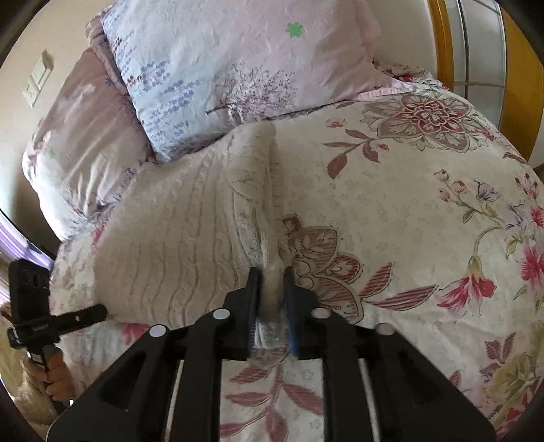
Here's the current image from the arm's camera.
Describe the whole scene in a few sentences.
A bed with a floral cover has patterned pillows at its far left end and a rumpled, plain beige-grey cloth lying across it. Dark gripper parts poke in from the bottom and left edges of the view, and part of a person's hand shows at the lower left.
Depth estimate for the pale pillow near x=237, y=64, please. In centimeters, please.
22.0 cm
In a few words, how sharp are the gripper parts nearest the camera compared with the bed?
Blurrier than the bed
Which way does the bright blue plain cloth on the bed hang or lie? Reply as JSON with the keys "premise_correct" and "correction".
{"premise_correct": false, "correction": "The plain cloth on the bed is beige-grey, not bright blue. It lies rumpled across the bed near the pillows."}
